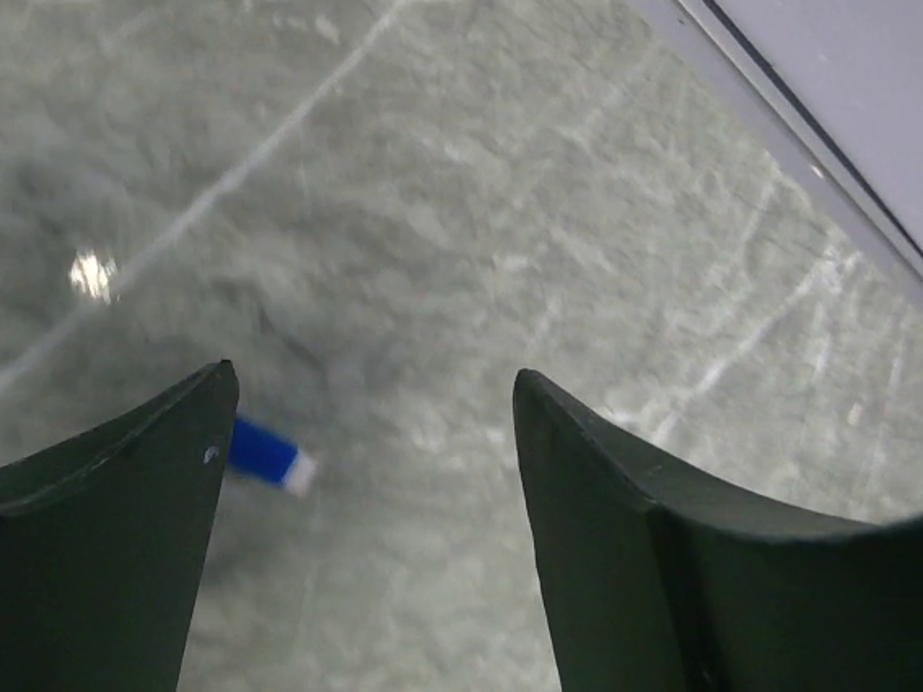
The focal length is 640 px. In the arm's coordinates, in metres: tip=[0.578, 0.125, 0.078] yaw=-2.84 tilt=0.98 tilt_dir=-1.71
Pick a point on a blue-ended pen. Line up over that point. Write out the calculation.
Blue-ended pen: at (262, 455)
Where the gripper would land: (285, 356)
Offset right in the picture ~ -0.011 m
Offset up in the picture ~ -0.027 m
Picture right, in the arm's axes = (cos(yaw), sin(yaw)) = (cos(-2.84), sin(-2.84)) = (-0.955, -0.297)
Picture up, in the arm's axes = (-sin(yaw), cos(yaw)) = (0.297, -0.955)
Move = offset right * picture right + offset up * picture up = -0.011 * (-0.955, -0.297) + (-0.027) * (0.297, -0.955) = (0.002, 0.029) m
Target = tip + move = (0.578, 0.125) + (0.002, 0.029) = (0.580, 0.154) m
Distance to move = sqrt(0.002**2 + 0.029**2) = 0.029 m
Lined up already (within 0.02 m)? 0.029 >= 0.02, so no
